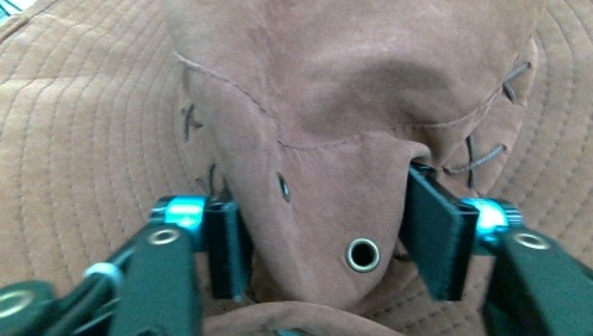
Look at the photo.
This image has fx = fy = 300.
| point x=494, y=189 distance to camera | 11.7cm. |
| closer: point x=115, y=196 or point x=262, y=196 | Point x=262, y=196. |
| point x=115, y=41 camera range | 18.0cm. |
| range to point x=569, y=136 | 13.6cm. |
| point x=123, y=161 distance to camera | 14.6cm. |
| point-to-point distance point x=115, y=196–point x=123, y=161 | 1.9cm. |
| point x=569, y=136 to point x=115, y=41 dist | 24.4cm. |
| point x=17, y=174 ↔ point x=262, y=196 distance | 12.5cm. |
